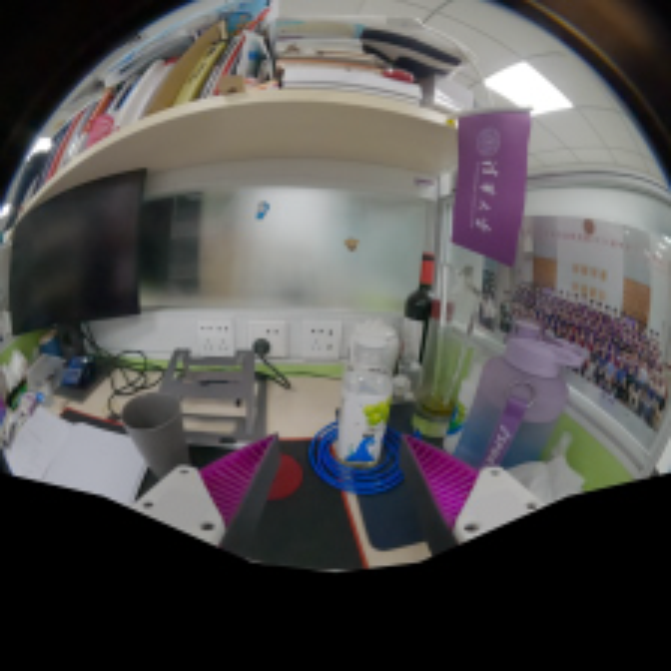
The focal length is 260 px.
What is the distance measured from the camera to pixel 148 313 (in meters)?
0.488

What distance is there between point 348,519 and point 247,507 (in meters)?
0.225

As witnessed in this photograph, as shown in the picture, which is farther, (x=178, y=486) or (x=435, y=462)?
(x=435, y=462)

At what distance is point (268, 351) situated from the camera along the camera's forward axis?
20.76 inches

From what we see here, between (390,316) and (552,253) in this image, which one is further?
(390,316)

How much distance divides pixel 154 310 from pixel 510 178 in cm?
69.0

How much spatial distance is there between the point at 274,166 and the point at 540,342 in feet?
1.785

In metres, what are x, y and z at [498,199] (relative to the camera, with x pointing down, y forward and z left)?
(-0.148, 0.217, -0.178)

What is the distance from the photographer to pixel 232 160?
1.385 feet

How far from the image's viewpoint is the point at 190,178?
0.421 m

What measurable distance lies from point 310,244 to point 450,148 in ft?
1.138

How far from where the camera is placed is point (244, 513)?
7.4 centimetres

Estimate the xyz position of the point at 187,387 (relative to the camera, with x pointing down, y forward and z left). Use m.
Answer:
(0.096, 0.407, 0.268)

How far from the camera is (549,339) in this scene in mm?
235

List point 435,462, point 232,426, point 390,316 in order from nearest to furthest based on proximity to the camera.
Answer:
point 435,462 → point 232,426 → point 390,316

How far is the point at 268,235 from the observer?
20.11 inches

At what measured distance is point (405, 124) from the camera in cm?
27.7

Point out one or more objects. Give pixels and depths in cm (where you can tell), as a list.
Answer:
- large black monitor (79,247)
- grey cylindrical cup (157,438): 21.6 cm
- dark tabletop (286,510): 24.9 cm
- purple hanging banner (492,181): 21.8 cm
- bluish tint (516,405): 19.3 cm
- red cap (426,271): 50.1 cm
